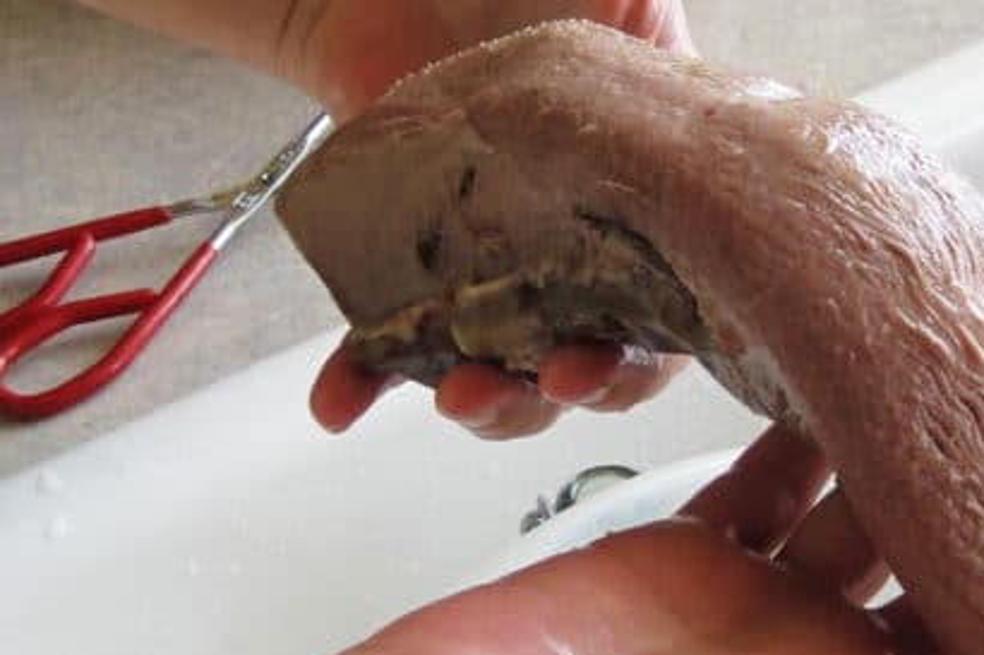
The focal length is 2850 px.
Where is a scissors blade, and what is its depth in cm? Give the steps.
Location: (265, 181)
Opposite edges: (210, 238), (332, 118)
Apparent span = √((332 − 210)² + (238 − 118)²) = 171 px
Physical span ≈ 4.7 cm
Depth = focal length × physical span ÷ apparent span = 2850 × 4.7 ÷ 171 = 78.3 cm
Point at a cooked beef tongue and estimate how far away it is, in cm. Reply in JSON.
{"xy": [843, 361], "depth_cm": 55.4}
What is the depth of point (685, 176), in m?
0.571
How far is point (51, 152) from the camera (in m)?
0.819
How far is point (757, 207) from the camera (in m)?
0.564
